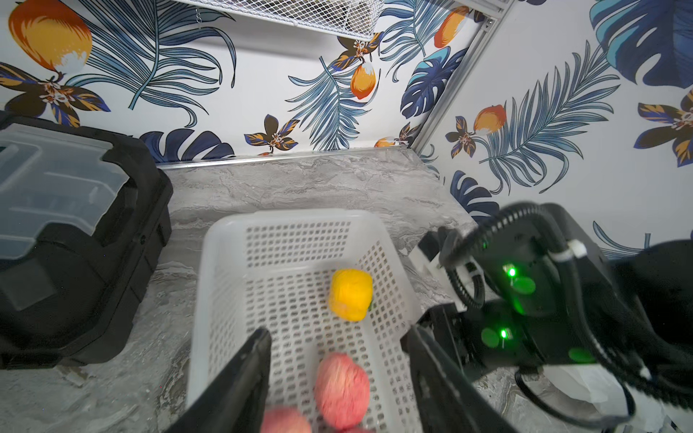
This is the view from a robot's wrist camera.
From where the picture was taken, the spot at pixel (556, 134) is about 55.2 centimeters away.
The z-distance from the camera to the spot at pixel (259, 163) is 56.5 centimeters.
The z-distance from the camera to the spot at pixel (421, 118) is 80.0 centimeters.
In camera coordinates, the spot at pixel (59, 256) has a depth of 18.1 centimeters.
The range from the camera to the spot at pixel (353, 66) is 53.0 centimeters.
